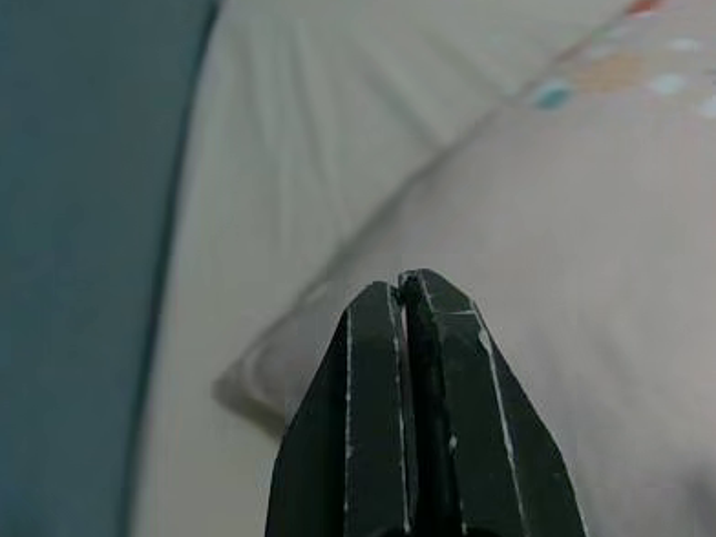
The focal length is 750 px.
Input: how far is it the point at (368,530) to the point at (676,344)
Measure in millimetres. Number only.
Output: 319
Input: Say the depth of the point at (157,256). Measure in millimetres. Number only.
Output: 553
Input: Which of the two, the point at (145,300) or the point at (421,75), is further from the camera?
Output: point at (421,75)
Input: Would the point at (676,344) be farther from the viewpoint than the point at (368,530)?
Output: yes
